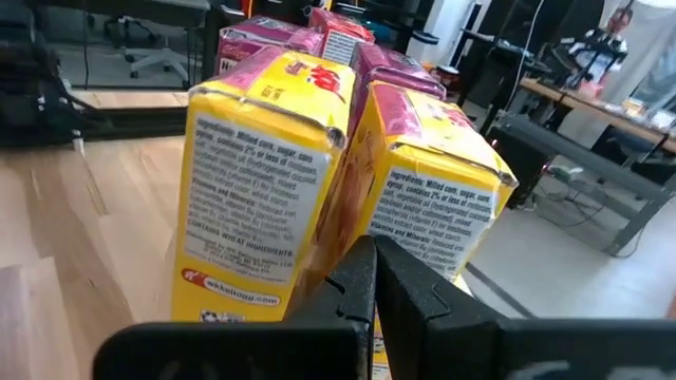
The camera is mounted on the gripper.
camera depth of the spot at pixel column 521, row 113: 298.5cm.
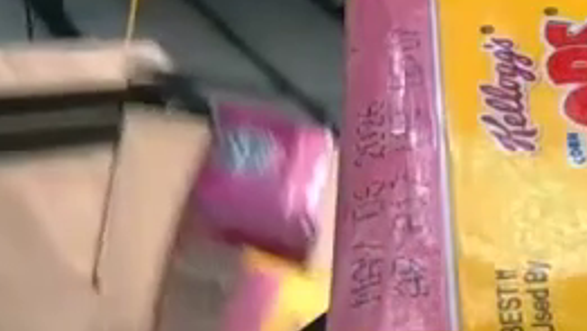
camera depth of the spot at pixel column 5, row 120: 70.1cm.
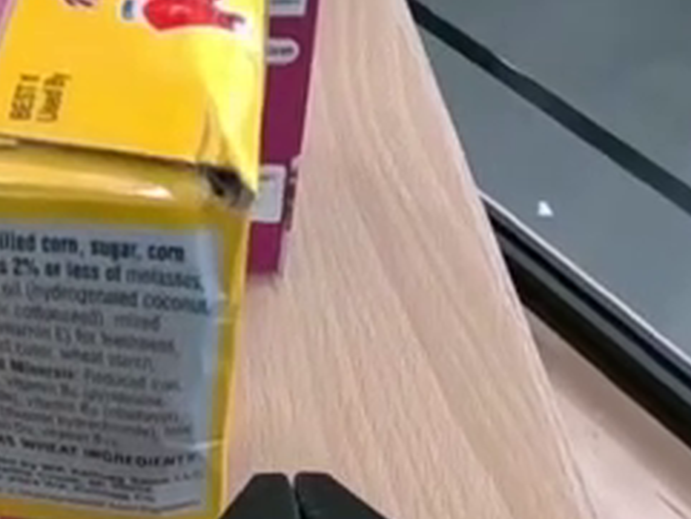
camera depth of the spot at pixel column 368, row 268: 26.5cm.
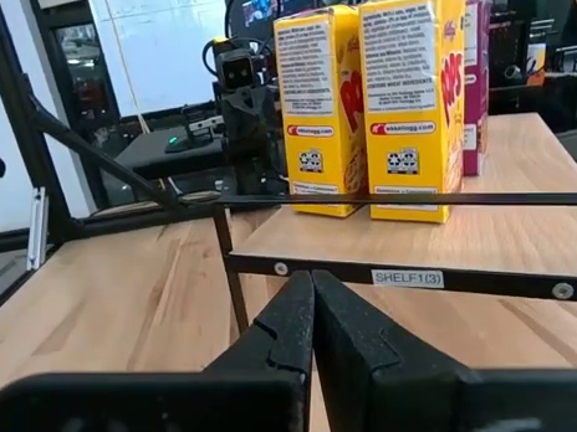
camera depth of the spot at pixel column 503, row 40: 226.1cm.
